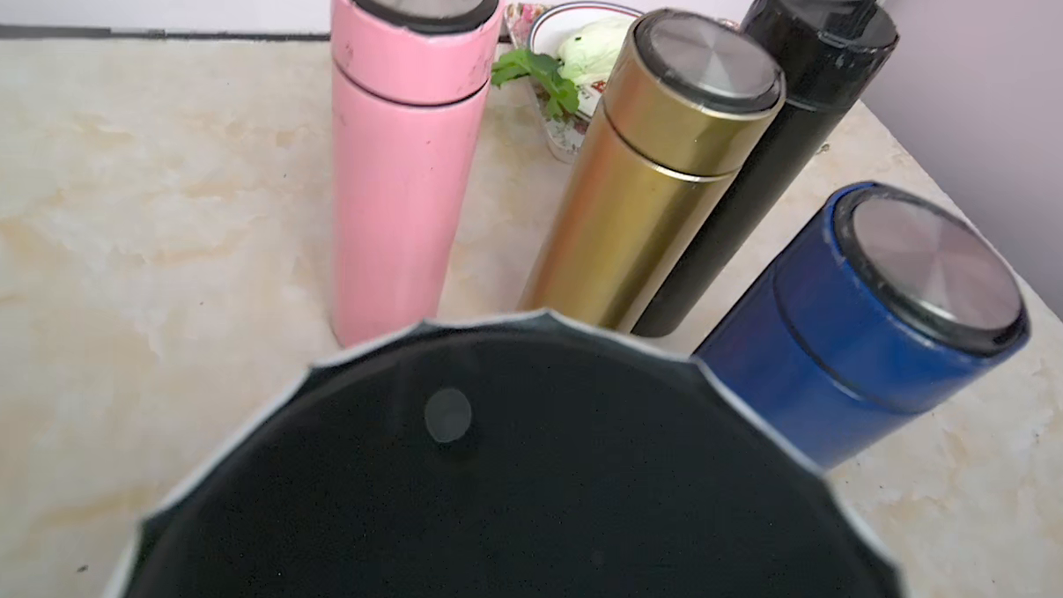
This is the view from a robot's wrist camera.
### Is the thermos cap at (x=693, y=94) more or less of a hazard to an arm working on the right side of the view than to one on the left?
more

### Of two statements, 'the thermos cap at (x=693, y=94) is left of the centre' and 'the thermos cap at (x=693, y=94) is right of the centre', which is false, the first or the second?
the first

